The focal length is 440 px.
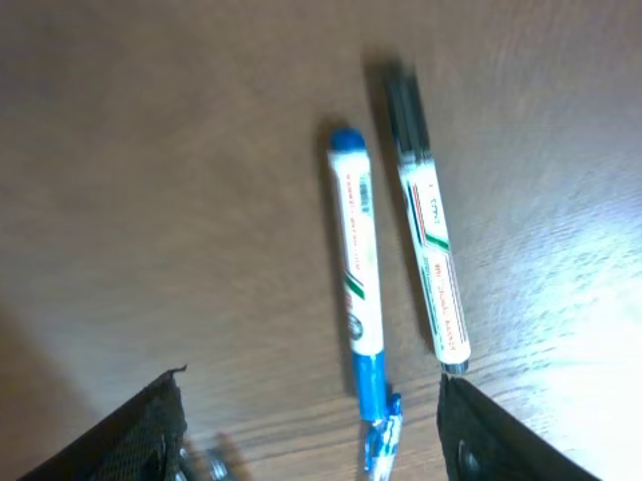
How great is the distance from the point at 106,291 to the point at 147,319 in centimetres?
2.6

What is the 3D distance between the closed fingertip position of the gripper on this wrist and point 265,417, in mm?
166

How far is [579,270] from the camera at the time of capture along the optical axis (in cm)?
21.1

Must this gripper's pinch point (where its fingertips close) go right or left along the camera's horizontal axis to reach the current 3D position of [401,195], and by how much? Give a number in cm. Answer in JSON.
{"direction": "right", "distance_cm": 4.0}

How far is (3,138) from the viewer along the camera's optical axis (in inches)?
8.15

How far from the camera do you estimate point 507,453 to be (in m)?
0.064

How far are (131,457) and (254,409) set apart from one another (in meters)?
0.185

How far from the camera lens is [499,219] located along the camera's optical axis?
206mm

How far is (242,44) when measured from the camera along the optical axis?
0.190 m

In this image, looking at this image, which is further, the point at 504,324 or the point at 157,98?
the point at 504,324

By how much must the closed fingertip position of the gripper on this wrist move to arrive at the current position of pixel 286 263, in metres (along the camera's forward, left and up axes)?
(0.123, 0.015, 0.023)

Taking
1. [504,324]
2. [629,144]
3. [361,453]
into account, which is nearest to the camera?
[629,144]

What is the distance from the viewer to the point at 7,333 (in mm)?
238

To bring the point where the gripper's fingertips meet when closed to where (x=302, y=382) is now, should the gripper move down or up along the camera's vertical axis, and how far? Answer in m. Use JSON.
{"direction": "down", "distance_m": 0.043}

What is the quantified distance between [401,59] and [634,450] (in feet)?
0.795

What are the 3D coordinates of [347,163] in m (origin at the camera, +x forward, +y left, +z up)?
(0.188, -0.011, 0.033)

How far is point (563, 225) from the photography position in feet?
0.673

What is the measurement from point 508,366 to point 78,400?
0.242m

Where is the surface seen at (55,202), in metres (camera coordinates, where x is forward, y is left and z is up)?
(0.215, 0.134, 0.019)

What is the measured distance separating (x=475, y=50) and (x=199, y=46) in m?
0.120

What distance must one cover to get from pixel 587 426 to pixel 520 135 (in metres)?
0.163

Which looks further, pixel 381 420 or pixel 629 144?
pixel 381 420

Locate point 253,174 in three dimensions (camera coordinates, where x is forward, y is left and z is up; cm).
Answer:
(20.6, 3.2, 3.1)

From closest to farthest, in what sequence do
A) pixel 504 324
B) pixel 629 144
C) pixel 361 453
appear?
pixel 629 144 < pixel 504 324 < pixel 361 453

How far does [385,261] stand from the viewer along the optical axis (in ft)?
0.705

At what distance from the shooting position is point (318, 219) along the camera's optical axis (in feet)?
0.691

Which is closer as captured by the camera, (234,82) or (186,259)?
(234,82)
